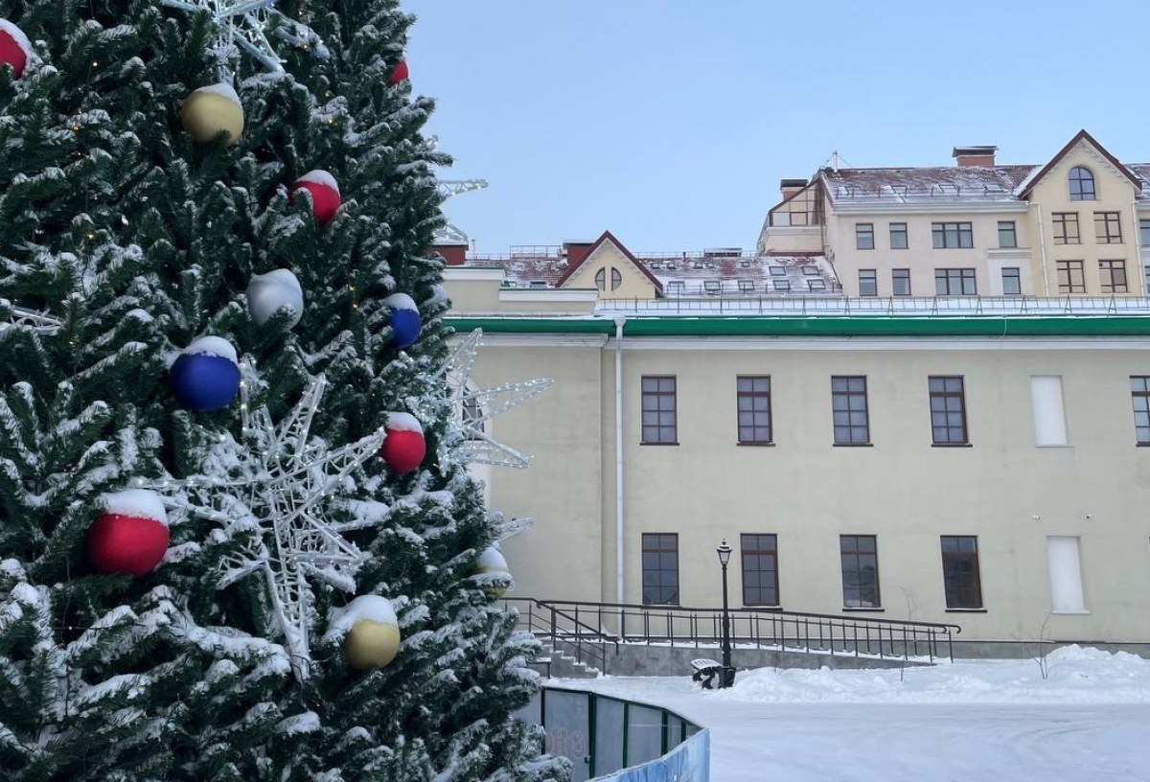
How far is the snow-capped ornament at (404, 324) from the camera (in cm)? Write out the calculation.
Opposite edges: (396, 293), (409, 346)
Actual size ≈ 25.9 cm
Size in pixels = √((409 − 396)² + (346 − 293)²) = 55 px
Focal length ≈ 1050 px
Depth = focal length × actual size ÷ size in pixels = 1050 × 25.9 ÷ 55 = 494.5 cm
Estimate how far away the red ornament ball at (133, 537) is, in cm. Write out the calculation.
Opposite edges: (128, 488), (128, 574)
Actual size ≈ 27.3 cm
Size in pixels = 574 − 488 = 86 px
Depth = focal length × actual size ÷ size in pixels = 1050 × 27.3 ÷ 86 = 333.3 cm
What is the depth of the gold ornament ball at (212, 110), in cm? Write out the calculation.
Opposite edges: (180, 114), (244, 114)
Actual size ≈ 24.7 cm
Size in pixels = 244 − 180 = 64 px
Depth = focal length × actual size ÷ size in pixels = 1050 × 24.7 ÷ 64 = 405.2 cm
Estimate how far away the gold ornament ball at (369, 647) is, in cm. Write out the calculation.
Opposite edges: (344, 644), (400, 644)
Actual size ≈ 21.3 cm
Size in pixels = 400 − 344 = 56 px
Depth = focal length × actual size ÷ size in pixels = 1050 × 21.3 ÷ 56 = 399.4 cm
